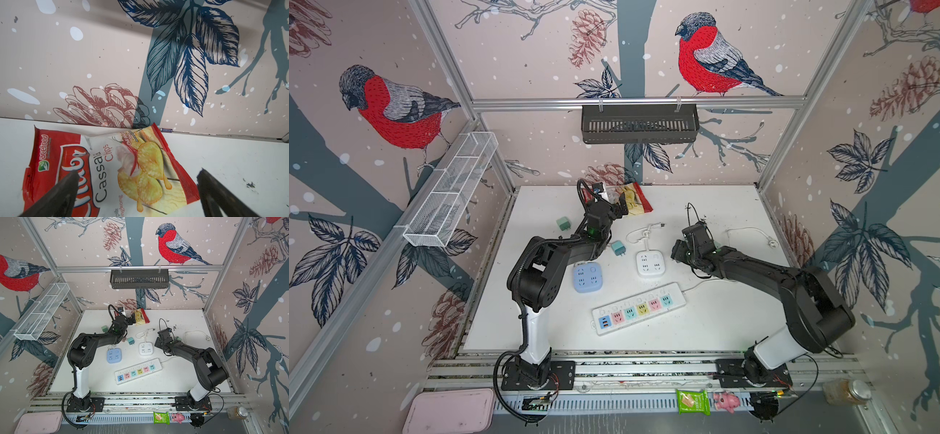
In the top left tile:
Along the gripper's pointing direction, the snack bag near [107, 169] lies ahead of the fingertips by 0.073 m.
Horizontally, the snack bag near [107, 169] is offset from the gripper to the left.
